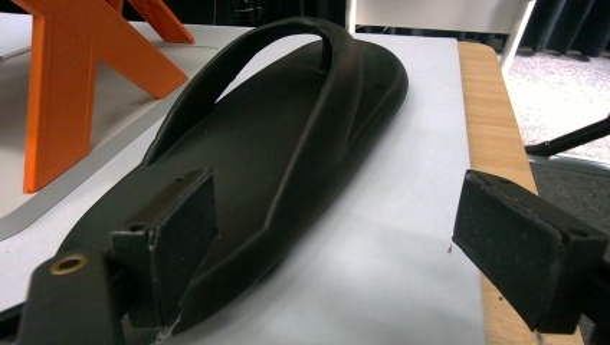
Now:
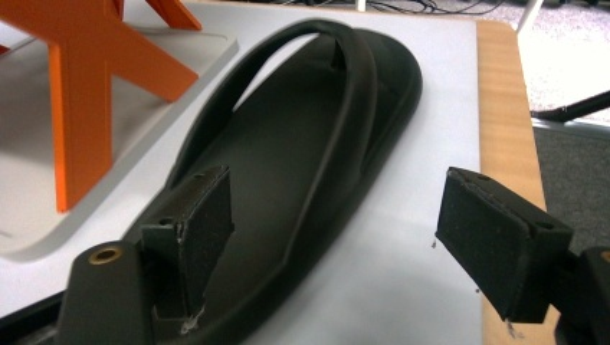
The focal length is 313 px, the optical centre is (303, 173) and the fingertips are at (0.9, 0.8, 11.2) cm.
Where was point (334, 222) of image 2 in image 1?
[318, 193]
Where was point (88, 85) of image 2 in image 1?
[71, 63]
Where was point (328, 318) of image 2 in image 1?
[310, 303]
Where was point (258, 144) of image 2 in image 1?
[240, 130]
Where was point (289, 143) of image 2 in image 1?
[273, 130]
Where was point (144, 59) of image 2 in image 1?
[133, 50]
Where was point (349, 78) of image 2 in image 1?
[334, 64]
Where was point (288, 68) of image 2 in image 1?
[276, 69]
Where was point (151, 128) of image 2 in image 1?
[136, 120]
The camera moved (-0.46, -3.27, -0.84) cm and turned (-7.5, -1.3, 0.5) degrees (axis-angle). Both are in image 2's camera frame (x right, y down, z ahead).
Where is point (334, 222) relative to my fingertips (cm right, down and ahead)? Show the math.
In image 1: (318, 193)
Lens distortion: small
With the camera's turn undone = (318, 193) rotated by (7.5, 1.3, -0.5) degrees = (325, 152)
Shift in y = 152 - 222 = -70 px
Pixels from centre = 152 - 173 = -21 px
Depth = (focal length * move down - pixels from centre * move ahead) / shift = (313 * (-3.27) - (-21) * (-0.84)) / (-70) = (-1023.51 - 17.64) / (-70) = -1041.15 / (-70) = 14.9 cm
Right of the camera = (x - centre x) * depth / focal length = (334 - 303) * 14.9 / 313 = 1.5 cm
Down from the camera = (y - centre y) * depth / focal length = (222 - 173) * 14.9 / 313 = 2.3 cm
From the fingertips = (right, down, depth) - fingertips = (1.5, 2.3, 14.9) - (0.9, 0.8, 11.2) = (0.6, 1.5, 3.7) cm
Between the fingers? no
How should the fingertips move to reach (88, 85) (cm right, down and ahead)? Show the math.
In image 1: (71, 63)
Lens distortion: small
With the camera's turn undone = (71, 63) rotated by (7.5, 1.3, -0.5) degrees = (68, 19)
Shift in y = 19 - 85 = -66 px
Pixels from centre = 19 - 173 = -154 px
Depth = (focal length * move down - pixels from centre * move ahead) / shift = (313 * (-3.27) - (-154) * (-0.84)) / (-66) = (-1023.51 - 129.36) / (-66) = -1152.87 / (-66) = 17.5 cm
Right of the camera = (x - centre x) * depth / focal length = (88 - 303) * 17.5 / 313 = -12.0 cm
Down from the camera = (y - centre y) * depth / focal length = (85 - 173) * 17.5 / 313 = -4.9 cm
From the fingertips = (right, down, depth) - fingertips = (-12.0, -4.9, 17.5) - (0.9, 0.8, 11.2) = (-12.9, -5.7, 6.3) cm
Between the fingers? no
